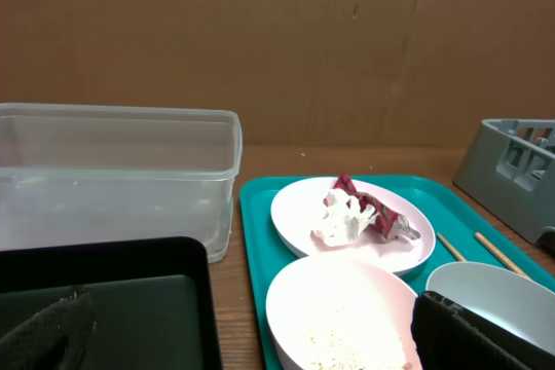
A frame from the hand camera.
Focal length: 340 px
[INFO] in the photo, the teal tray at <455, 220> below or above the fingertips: above
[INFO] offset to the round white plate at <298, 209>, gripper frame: 55 mm to the right, then 141 mm down, then 298 mm forward
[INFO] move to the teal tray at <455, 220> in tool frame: 264 mm to the right, then 160 mm down, then 302 mm forward
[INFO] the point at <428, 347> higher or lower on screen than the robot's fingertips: lower
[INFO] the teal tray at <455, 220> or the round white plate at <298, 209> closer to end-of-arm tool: the round white plate
